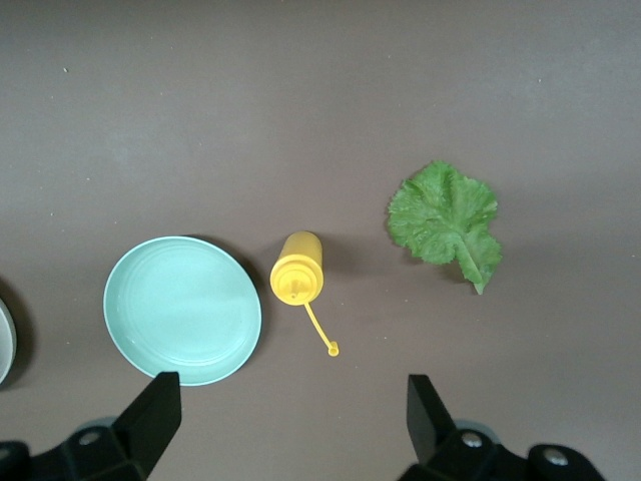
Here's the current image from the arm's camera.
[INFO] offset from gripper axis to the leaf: 0.154 m to the right and 0.062 m up
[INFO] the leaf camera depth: 0.458 m
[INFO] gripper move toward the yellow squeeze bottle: 0.010 m to the left, 0.015 m up and 0.173 m forward
